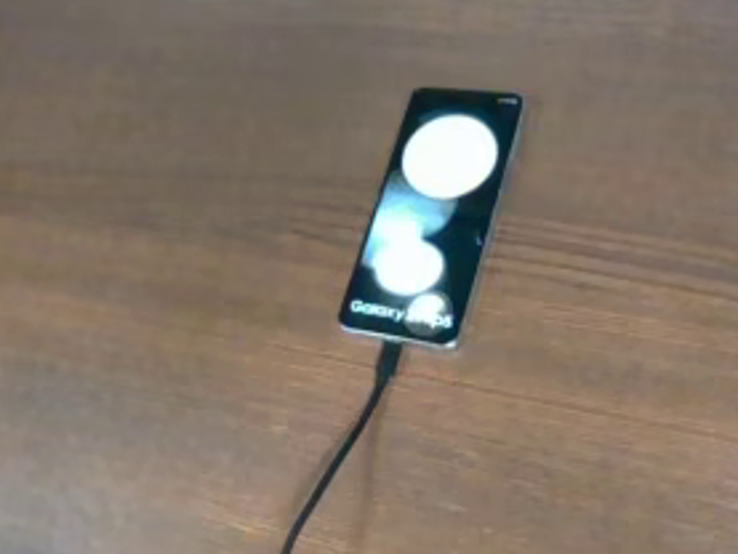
Prompt: I'm about to grab the phone. How wide is it?
Response: 7.0 centimetres

